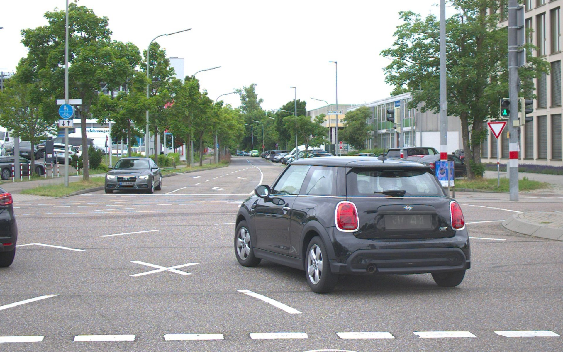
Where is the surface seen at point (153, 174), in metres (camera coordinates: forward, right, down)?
(38.53, -4.85, 0.10)

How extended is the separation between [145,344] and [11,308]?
2.16m

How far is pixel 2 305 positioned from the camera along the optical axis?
974cm

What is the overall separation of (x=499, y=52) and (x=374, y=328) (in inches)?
1454

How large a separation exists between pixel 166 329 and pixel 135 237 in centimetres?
832

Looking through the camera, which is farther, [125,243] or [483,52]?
[483,52]

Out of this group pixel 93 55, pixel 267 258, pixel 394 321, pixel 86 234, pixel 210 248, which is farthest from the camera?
pixel 93 55

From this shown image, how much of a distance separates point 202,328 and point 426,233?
2.58m

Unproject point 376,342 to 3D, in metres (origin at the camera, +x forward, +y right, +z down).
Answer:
(8.07, 0.78, 1.36)

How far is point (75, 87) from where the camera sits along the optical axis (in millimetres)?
40625

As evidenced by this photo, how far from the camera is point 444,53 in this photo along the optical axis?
46.4m

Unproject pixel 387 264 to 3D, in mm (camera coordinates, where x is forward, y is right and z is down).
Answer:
(9816, 1052, 896)

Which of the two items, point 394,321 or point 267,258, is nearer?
point 394,321

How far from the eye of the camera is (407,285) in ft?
36.6

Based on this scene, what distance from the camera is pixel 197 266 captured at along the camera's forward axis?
12920 millimetres

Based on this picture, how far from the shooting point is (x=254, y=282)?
1145 centimetres

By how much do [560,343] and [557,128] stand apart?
62.0m

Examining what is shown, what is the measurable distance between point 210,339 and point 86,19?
122 ft

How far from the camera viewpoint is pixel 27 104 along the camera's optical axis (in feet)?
173

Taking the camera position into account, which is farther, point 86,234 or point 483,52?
point 483,52

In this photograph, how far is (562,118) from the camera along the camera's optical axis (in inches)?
2662

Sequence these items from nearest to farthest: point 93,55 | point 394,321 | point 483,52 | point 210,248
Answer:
point 394,321 → point 210,248 → point 93,55 → point 483,52

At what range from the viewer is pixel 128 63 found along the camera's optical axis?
1669 inches
